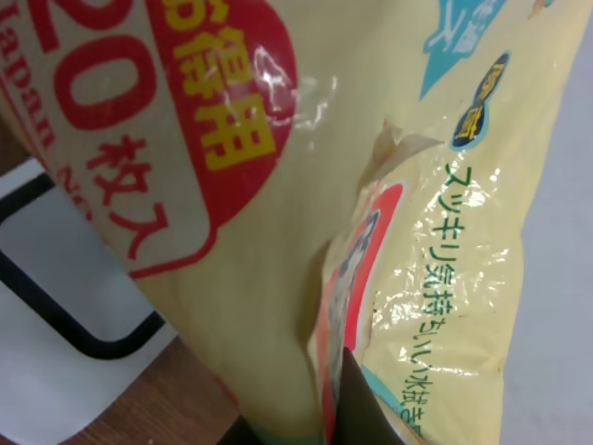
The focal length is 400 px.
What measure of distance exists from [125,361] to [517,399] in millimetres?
246

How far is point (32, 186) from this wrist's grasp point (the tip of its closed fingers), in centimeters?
13.2

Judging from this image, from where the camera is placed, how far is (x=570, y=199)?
7.08 inches

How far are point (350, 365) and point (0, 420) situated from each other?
0.167 m

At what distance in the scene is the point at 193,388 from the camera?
240mm

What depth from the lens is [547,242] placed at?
19.5 centimetres

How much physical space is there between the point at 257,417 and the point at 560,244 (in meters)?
0.190

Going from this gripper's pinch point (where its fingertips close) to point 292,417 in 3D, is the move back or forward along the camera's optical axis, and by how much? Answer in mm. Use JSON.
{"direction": "back", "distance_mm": 29}

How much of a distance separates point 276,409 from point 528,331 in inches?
8.51

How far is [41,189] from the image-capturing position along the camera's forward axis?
159 millimetres

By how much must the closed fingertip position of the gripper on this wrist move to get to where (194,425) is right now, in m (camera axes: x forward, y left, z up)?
(0.136, 0.061, -0.082)

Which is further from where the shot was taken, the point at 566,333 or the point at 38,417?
the point at 566,333

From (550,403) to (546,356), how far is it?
45 millimetres

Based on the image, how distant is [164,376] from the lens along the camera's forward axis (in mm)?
232

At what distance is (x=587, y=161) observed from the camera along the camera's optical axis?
0.168m

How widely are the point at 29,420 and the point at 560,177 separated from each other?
246 mm

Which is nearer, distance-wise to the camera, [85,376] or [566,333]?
[85,376]

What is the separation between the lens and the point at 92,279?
0.522 ft

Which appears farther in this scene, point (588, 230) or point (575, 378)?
point (575, 378)

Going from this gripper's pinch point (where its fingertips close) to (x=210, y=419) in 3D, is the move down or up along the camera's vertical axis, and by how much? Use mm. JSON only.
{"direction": "down", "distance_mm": 82}

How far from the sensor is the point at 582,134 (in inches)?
6.43

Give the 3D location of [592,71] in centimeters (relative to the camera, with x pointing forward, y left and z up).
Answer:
(15.1, -11.6, 5.9)

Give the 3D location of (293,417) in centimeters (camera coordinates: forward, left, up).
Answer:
(6.6, 0.0, -3.2)

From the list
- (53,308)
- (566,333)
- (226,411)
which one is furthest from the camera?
(226,411)

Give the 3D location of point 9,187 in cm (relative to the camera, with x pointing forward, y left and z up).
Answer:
(15.4, 10.8, 1.3)

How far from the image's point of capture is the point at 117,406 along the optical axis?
210mm

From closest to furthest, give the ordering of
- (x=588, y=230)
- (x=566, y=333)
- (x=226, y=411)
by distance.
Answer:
(x=588, y=230)
(x=566, y=333)
(x=226, y=411)
